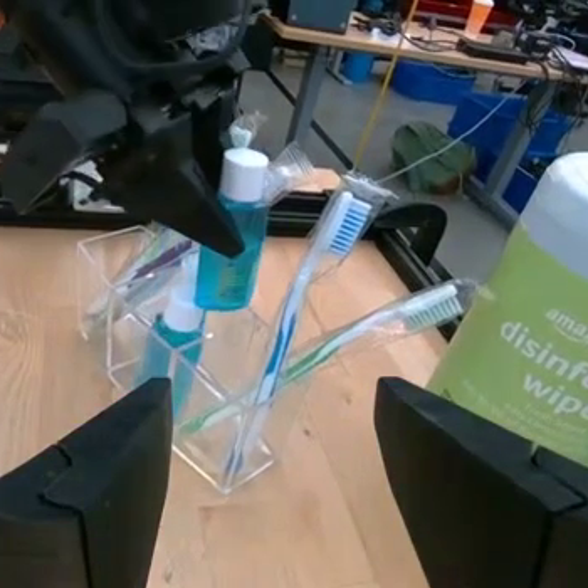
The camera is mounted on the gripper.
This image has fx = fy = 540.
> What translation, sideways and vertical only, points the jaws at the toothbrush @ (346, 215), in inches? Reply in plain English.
To face the toothbrush @ (346, 215) head-on, the hand should translate 1.9 inches to the right and 0.2 inches up.
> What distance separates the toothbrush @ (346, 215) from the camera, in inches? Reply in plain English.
Looking through the camera, the toothbrush @ (346, 215) is about 9.9 inches away.
